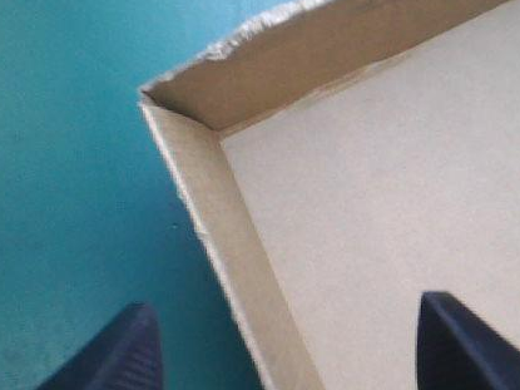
How far apart are the jaw tips and the box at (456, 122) (cm)? Just the number.

20.6

